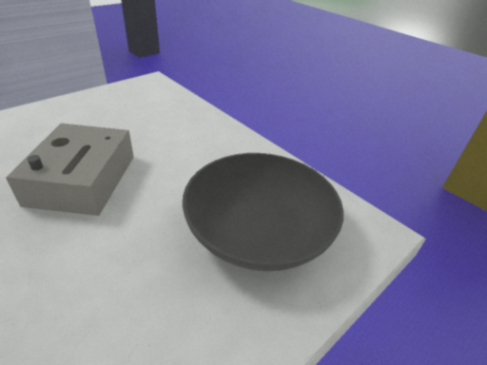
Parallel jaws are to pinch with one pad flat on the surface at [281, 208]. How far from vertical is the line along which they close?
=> Around 2°.
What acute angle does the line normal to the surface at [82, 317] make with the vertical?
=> Around 0°.
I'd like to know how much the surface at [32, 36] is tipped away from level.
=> Around 90°.
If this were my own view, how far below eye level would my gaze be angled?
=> Around 40°.
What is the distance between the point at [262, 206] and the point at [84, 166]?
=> Around 18 cm.
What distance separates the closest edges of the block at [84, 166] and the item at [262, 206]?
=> Around 9 cm.
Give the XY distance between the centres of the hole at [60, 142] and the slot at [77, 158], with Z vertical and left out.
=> Around 4 cm.
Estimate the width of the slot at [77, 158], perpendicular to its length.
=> Around 1 cm.
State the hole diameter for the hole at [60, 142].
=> Around 2 cm.
